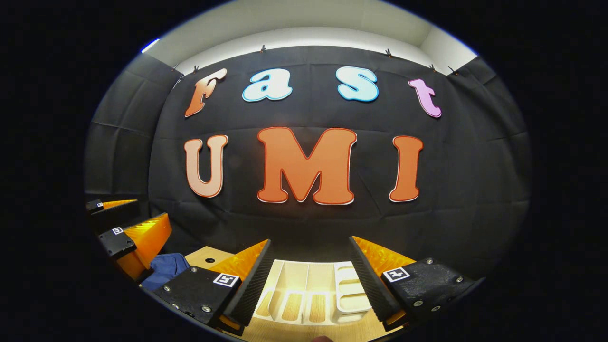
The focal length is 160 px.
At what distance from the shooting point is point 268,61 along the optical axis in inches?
20.74

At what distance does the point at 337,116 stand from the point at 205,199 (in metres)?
0.694

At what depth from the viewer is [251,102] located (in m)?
0.527

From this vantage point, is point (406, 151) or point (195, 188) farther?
point (195, 188)

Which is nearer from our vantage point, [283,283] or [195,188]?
[283,283]

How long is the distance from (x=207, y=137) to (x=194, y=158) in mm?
136

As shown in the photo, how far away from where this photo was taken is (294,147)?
510 millimetres

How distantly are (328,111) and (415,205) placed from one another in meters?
0.530

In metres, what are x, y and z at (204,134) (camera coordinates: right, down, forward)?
(-0.452, -0.204, 0.549)

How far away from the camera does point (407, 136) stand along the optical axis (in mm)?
467

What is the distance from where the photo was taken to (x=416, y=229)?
0.490 m

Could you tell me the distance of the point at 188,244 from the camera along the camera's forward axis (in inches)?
24.58

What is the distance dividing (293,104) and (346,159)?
30.0cm

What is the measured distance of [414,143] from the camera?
18.31 inches

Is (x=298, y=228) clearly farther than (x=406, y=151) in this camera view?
Yes

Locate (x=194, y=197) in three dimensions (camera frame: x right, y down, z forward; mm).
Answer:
(-553, 128, 607)

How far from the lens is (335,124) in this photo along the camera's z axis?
0.494 metres
